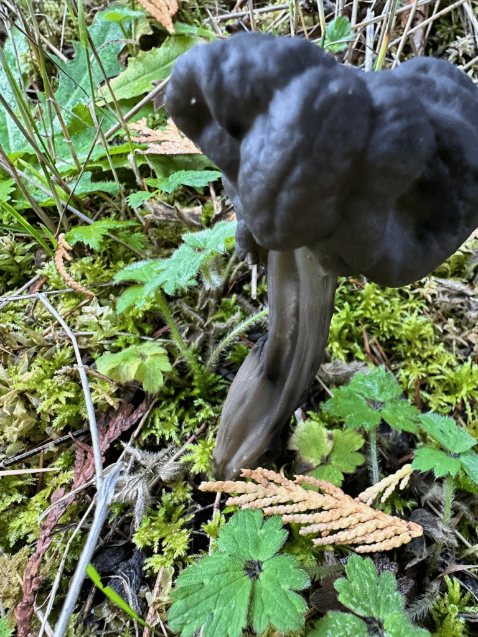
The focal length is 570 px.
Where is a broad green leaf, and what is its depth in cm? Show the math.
Location: (80, 68)
Endpoints: (63, 117), (114, 22)
Span in pixels = sqrt((114 - 63)^2 + (117 - 22)^2) = 108 px
Actual span: about 4.3 cm
Distance from the camera = focal length * actual span / span in pixels = 570 * 4.3 / 108 = 22.7 cm
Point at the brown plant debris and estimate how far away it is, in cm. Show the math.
Location: (325, 506)
Endpoints: (201, 483), (421, 534)
Span in pixels = sqrt((421 - 201)^2 + (534 - 483)^2) = 226 px
Actual span: about 5.2 cm
Distance from the camera = focal length * actual span / span in pixels = 570 * 5.2 / 226 = 13.1 cm
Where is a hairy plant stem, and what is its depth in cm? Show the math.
Location: (177, 333)
Endpoints: (156, 291), (196, 372)
Span in pixels = sqrt((196 - 156)^2 + (372 - 291)^2) = 90 px
Actual span: about 2.6 cm
Distance from the camera = focal length * actual span / span in pixels = 570 * 2.6 / 90 = 16.5 cm
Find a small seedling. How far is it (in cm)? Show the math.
Location: (373, 407)
Endpoints: (347, 385), (416, 432)
Span in pixels = sqrt((416 - 347)^2 + (432 - 385)^2) = 83 px
Actual span: about 2.1 cm
Distance from the camera = focal length * actual span / span in pixels = 570 * 2.1 / 83 = 14.4 cm
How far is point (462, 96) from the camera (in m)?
0.099
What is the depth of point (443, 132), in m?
0.098
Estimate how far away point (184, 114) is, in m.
0.101
